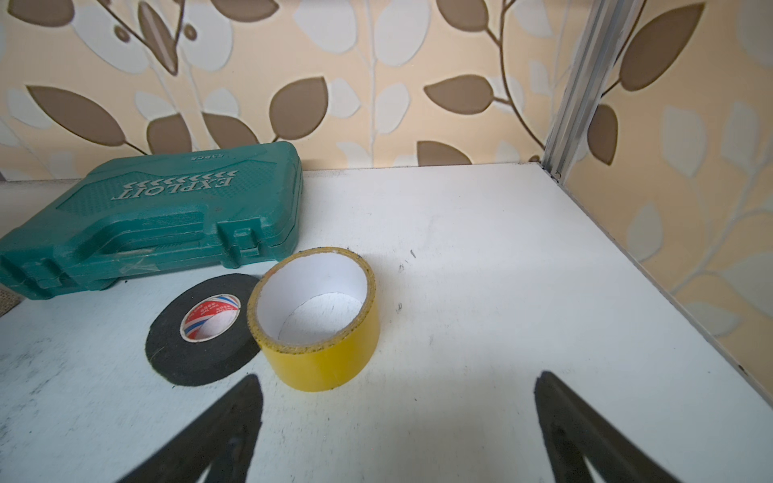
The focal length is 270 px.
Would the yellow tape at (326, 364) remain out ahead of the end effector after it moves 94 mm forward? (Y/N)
N

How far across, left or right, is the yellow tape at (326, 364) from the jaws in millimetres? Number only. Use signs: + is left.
+44

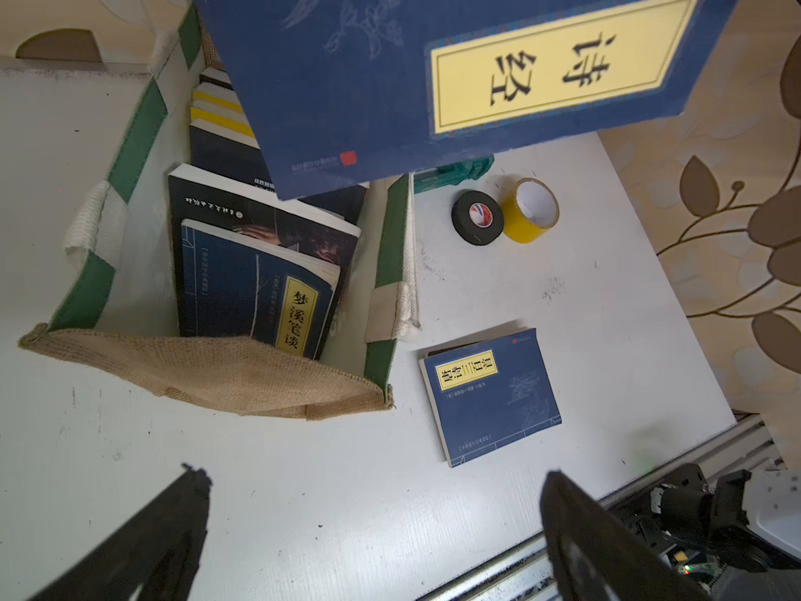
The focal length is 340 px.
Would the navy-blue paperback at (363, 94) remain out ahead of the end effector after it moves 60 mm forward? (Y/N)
Y

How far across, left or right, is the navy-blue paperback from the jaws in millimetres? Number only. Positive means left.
+5

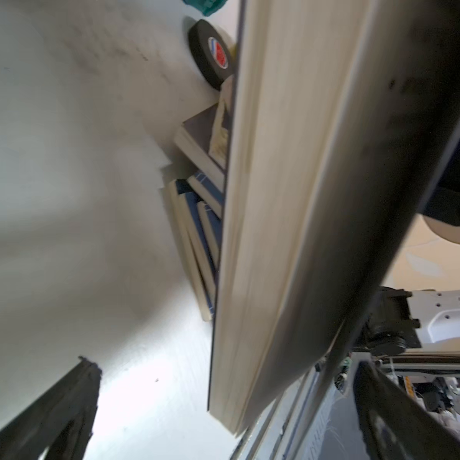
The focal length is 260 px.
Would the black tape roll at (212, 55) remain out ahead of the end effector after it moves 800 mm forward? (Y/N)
N

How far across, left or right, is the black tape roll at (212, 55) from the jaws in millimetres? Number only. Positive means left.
+19

